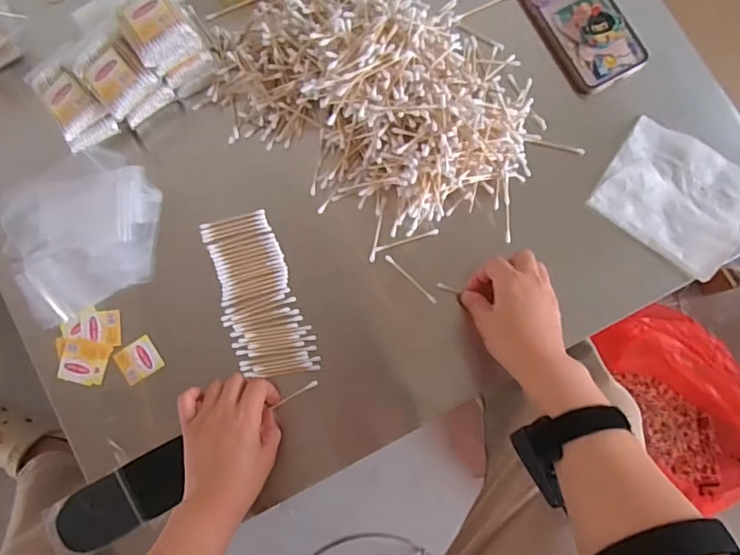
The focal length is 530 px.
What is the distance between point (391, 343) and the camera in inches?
35.88

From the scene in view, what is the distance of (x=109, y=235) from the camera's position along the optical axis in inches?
21.54

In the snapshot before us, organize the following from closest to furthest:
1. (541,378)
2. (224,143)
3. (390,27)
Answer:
(541,378) < (390,27) < (224,143)

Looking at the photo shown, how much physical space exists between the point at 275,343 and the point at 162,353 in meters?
0.123

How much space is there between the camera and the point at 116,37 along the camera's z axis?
0.536 m

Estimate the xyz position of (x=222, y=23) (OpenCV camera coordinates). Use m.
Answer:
(-0.166, -0.277, 0.603)

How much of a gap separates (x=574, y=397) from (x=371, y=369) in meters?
0.538

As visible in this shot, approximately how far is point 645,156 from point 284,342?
0.416 metres

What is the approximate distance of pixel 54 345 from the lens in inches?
21.15

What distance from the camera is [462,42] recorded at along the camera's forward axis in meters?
0.601

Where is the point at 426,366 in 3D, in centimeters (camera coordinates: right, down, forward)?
(9.3, 15.5, 89.8)

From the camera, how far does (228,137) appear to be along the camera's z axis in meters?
0.582

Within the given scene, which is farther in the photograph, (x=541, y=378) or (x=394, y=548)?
(x=394, y=548)

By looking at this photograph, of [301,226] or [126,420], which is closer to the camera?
[126,420]

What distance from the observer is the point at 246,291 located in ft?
1.822

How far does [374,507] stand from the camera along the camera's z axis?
3.027ft

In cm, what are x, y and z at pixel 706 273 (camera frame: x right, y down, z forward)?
(33.2, -0.1, 55.3)

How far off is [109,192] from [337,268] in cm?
41.7

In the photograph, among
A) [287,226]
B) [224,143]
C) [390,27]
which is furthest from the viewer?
[287,226]

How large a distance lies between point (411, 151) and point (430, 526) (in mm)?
686

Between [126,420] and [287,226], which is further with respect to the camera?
[287,226]

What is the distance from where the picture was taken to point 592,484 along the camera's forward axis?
0.377 metres

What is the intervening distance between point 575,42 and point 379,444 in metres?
0.673
